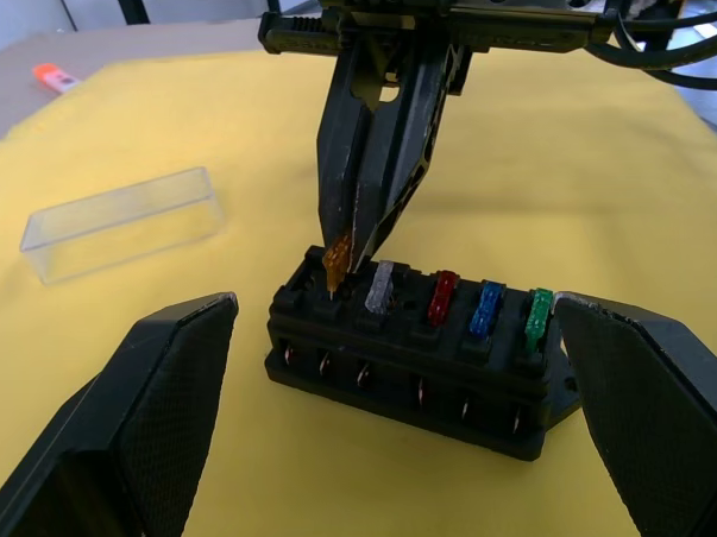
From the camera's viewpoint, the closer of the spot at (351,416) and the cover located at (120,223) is the spot at (351,416).
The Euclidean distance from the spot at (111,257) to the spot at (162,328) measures 18.7 cm.
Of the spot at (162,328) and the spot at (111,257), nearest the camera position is the spot at (162,328).
